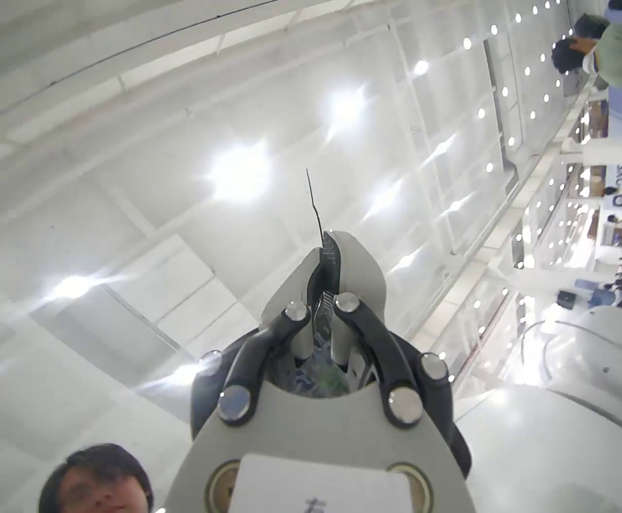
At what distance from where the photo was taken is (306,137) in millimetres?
3382

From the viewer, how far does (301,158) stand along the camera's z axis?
3408 millimetres

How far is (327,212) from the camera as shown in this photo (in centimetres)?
365.6

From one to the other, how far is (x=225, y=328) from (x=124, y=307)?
4.029 ft

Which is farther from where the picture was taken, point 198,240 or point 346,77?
point 346,77

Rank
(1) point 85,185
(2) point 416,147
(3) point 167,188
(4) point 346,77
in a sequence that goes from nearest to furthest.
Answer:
(1) point 85,185
(3) point 167,188
(4) point 346,77
(2) point 416,147

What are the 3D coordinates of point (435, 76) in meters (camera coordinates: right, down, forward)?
(1.991, -2.821, 3.828)

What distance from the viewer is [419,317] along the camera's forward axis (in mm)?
4438

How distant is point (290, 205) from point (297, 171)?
513mm

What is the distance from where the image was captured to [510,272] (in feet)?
15.637

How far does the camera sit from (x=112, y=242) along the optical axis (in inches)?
94.03

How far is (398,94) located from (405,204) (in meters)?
1.775

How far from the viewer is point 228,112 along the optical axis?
2.977 metres

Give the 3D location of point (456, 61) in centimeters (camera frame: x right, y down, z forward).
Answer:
(241.4, -316.2, 389.3)

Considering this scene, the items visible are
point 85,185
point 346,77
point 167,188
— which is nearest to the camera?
point 85,185

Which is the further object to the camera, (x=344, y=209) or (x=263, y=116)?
(x=344, y=209)

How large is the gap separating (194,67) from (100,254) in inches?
101.00

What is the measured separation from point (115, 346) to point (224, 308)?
1.271 m

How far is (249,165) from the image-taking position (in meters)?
3.168

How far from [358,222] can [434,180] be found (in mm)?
1633

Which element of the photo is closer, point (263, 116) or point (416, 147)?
point (263, 116)

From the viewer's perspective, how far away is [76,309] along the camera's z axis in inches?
85.73

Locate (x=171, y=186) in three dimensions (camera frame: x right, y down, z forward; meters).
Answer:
(-1.829, -0.709, 2.812)
